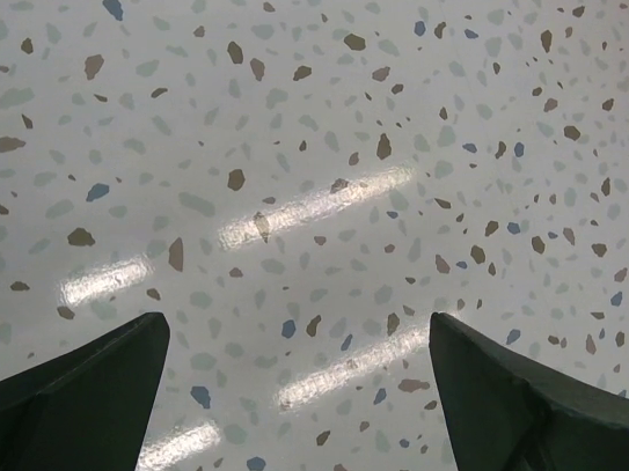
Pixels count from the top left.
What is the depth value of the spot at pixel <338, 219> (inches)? 16.0 in.
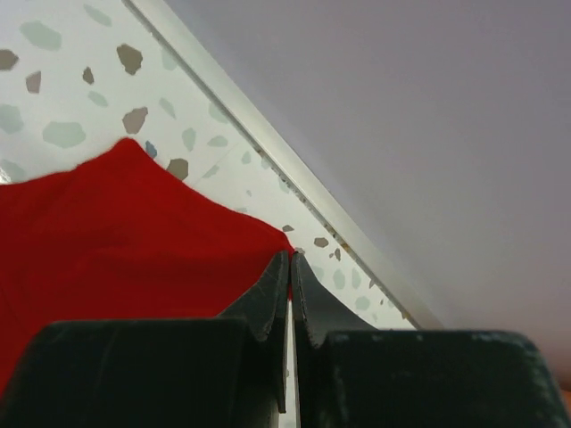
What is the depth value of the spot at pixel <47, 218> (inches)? 7.5 in.
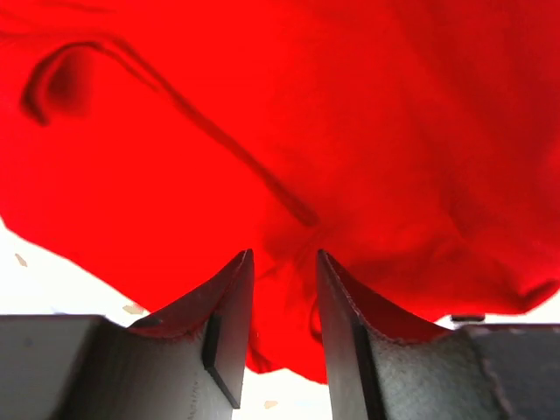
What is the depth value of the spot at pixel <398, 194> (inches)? 5.8 in.
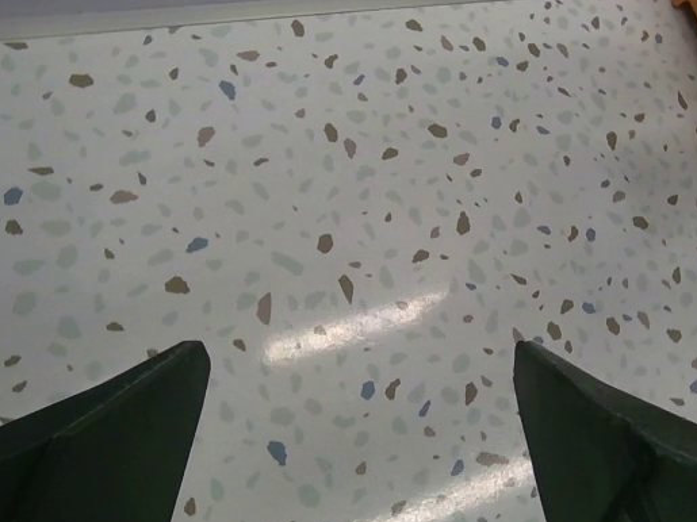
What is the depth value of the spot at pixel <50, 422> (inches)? 3.6 in.
